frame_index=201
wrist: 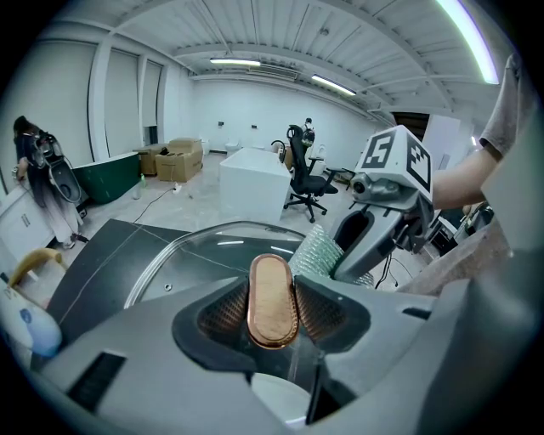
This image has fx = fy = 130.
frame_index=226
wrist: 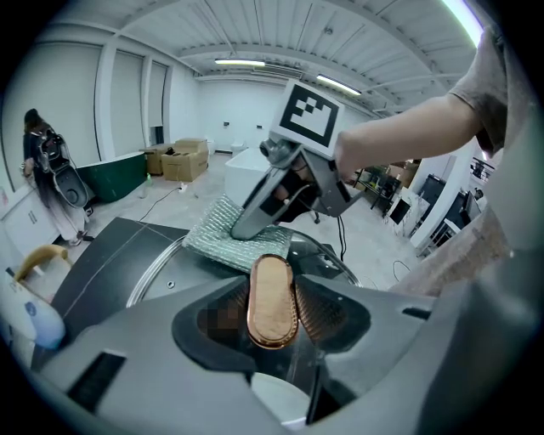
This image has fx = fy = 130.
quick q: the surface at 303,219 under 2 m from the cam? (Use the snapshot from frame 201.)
yes
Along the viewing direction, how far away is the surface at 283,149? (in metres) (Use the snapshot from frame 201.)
1.74 m
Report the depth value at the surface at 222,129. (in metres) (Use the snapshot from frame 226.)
3.81 m
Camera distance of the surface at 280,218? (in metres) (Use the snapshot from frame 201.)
1.65 m
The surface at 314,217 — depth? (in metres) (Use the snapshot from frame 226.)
1.79 m
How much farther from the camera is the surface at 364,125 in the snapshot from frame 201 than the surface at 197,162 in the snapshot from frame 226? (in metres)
1.51 m
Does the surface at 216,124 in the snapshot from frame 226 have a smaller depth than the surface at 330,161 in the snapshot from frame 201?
yes
